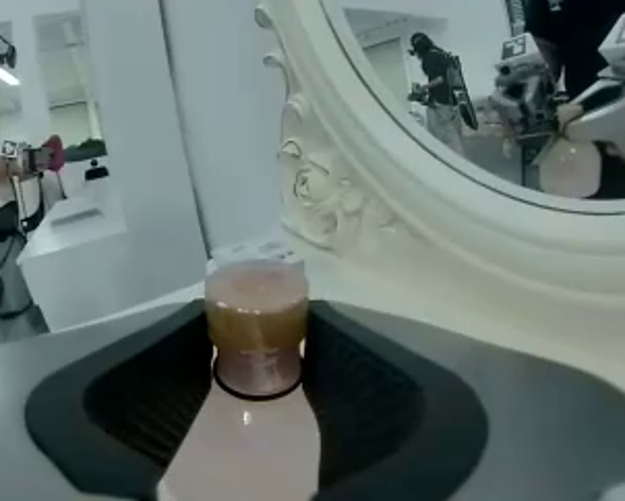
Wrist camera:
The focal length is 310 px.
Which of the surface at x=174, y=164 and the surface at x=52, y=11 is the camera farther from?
The surface at x=52, y=11.

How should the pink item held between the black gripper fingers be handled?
Grip gently and keep upright

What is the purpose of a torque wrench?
Tightening fasteners to a set torque

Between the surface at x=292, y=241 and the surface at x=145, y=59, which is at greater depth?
The surface at x=145, y=59.

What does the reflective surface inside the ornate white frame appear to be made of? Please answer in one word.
Glass

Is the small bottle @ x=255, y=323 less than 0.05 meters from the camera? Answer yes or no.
No.

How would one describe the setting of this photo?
A bright indoor room with white walls

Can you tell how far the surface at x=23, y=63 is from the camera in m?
1.698 meters.

